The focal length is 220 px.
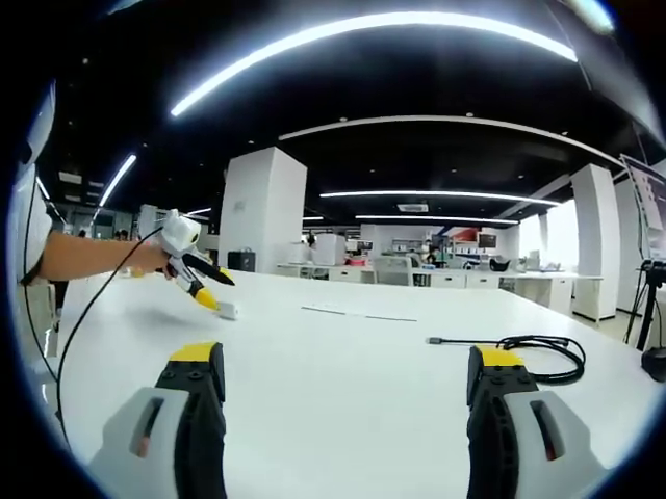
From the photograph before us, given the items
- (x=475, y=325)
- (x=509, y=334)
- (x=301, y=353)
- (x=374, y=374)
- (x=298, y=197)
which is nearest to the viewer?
(x=374, y=374)

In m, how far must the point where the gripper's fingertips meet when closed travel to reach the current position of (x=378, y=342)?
0.244

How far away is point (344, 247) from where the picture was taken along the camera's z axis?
3.043m

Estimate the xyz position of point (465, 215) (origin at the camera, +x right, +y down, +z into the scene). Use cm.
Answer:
(327.6, -105.4, 530.0)

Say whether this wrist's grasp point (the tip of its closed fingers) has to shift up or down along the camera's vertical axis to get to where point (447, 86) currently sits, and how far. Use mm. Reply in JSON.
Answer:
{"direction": "up", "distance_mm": 1975}

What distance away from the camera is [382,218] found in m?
5.529

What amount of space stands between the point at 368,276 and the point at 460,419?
2.475 meters

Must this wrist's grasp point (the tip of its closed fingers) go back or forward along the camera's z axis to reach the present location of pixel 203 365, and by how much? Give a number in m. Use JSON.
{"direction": "back", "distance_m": 0.051}

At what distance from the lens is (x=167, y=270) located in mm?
330

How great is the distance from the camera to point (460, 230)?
5.373 m

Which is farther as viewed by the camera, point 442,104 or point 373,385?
point 442,104

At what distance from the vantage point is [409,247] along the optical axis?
545.4 centimetres

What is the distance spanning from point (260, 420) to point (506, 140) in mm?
3994

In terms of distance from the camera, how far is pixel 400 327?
0.429 m

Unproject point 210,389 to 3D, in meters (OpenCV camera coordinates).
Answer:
(-0.054, 0.055, 0.064)

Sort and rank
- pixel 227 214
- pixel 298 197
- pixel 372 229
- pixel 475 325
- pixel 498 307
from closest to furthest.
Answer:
pixel 475 325
pixel 498 307
pixel 227 214
pixel 298 197
pixel 372 229

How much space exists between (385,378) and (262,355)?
168 mm

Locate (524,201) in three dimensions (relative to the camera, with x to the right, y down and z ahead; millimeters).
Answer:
(4887, -1450, 4375)

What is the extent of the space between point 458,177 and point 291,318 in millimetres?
4770

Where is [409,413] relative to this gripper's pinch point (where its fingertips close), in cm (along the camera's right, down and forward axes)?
(4.8, 9.2, 3.0)

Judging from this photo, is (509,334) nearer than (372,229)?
Yes

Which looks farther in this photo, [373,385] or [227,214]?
[227,214]

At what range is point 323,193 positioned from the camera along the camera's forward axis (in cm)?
540.5

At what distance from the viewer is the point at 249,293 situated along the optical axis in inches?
27.60

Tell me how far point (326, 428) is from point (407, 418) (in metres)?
0.072

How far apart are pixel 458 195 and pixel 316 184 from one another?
3559mm

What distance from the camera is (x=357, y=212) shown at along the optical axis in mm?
5636
